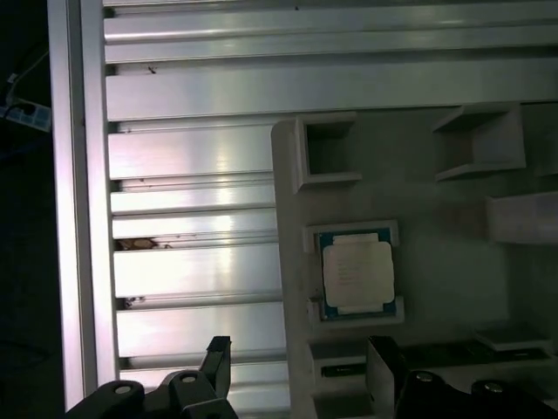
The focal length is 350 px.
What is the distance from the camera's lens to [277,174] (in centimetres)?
22.7

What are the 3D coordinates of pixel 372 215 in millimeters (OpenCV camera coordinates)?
(62, 0, 227)

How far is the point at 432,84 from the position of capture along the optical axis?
235mm

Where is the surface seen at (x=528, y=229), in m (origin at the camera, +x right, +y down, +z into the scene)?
(0.144, 0.008, 0.196)

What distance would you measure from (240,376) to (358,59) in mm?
230

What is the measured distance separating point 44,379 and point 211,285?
3.738 ft

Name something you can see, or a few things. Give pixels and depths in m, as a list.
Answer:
- cpu (357, 275): 0.212 m

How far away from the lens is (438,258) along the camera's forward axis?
228 mm

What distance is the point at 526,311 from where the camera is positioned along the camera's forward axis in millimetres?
229

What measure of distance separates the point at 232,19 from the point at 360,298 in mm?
204

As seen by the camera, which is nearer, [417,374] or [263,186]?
[417,374]

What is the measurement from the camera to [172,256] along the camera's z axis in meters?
0.232

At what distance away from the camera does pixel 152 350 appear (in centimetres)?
23.1

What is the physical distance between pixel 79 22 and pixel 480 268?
0.321 meters

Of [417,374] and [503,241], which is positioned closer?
[417,374]

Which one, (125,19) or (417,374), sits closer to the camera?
(417,374)

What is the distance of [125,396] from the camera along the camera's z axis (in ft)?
0.316

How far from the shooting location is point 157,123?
0.234m
